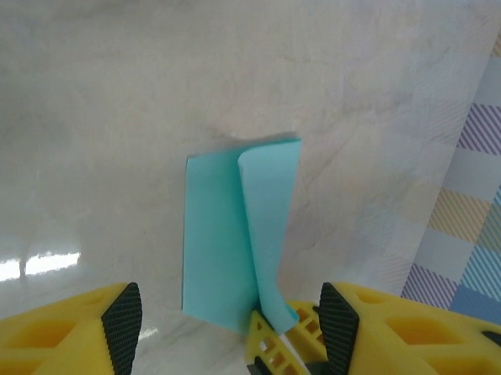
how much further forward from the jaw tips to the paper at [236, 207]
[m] 0.111 m
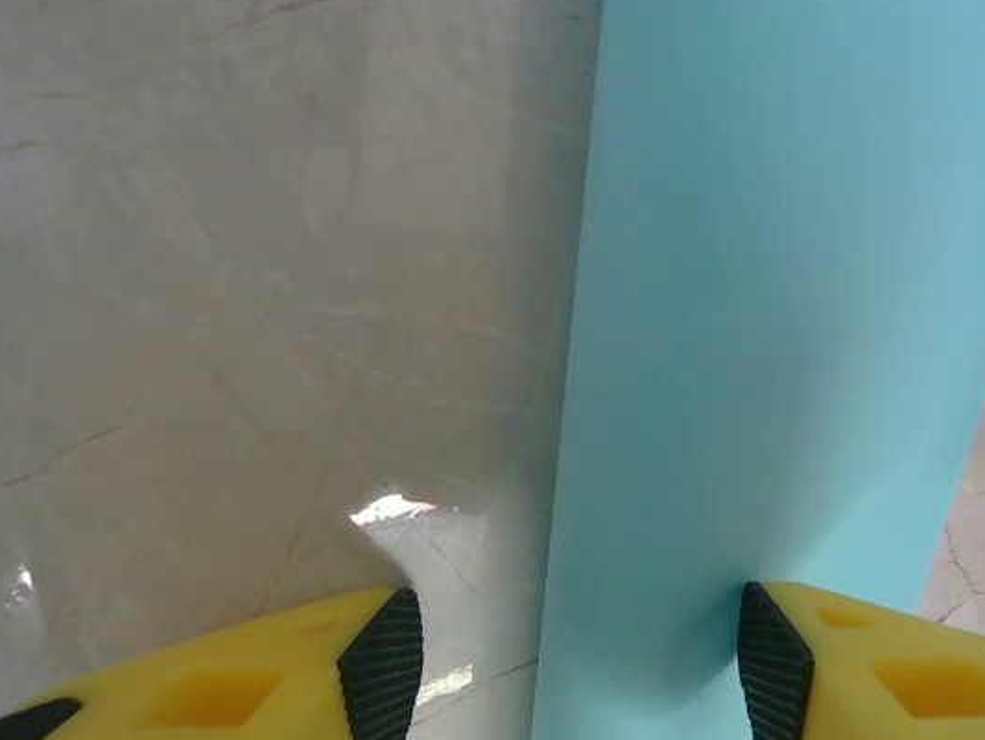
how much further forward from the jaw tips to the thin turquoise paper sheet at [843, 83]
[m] 0.025 m
